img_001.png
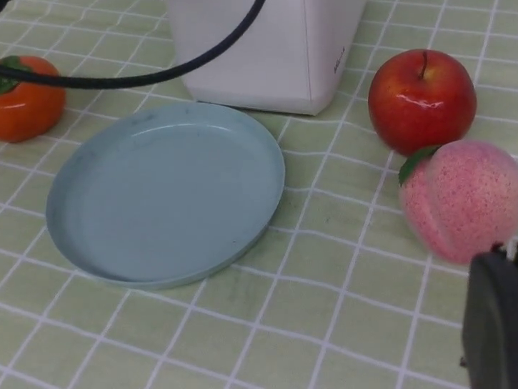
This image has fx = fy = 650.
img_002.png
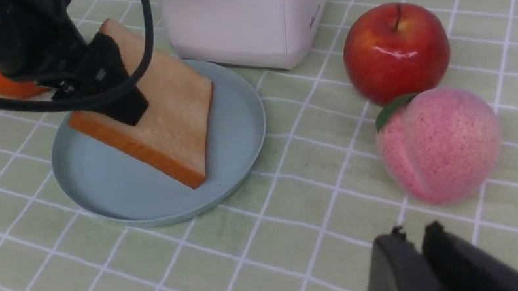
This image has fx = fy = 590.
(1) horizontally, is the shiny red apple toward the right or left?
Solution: Right
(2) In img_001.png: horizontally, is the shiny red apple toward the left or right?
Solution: Right
